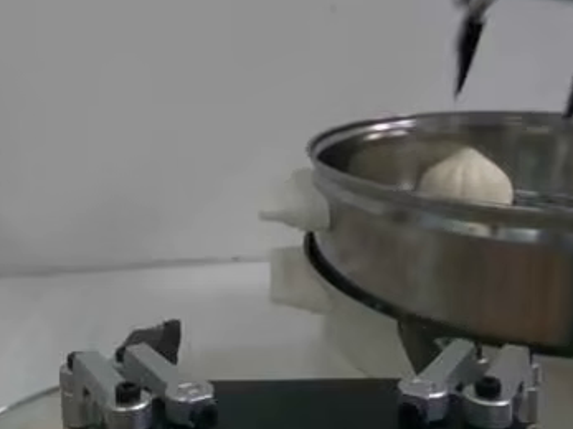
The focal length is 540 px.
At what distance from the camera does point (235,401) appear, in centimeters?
about 16.7 centimeters
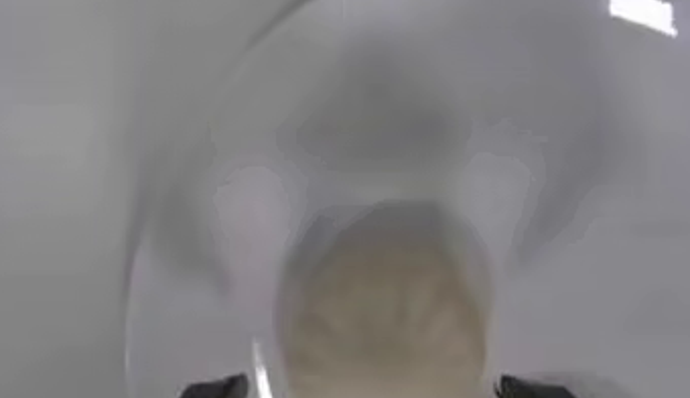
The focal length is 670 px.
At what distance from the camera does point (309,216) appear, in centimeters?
about 27.0 centimeters
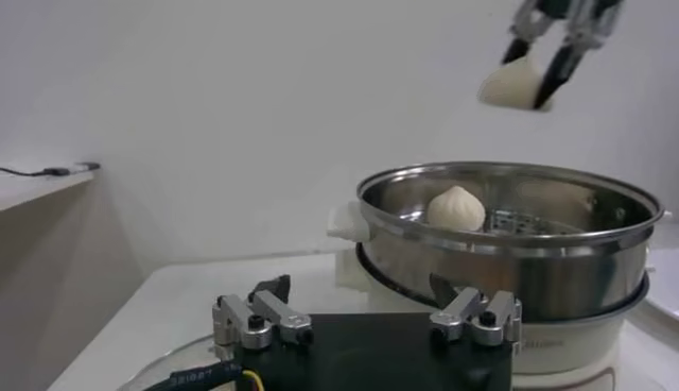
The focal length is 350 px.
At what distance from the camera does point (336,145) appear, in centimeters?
about 69.4 centimeters
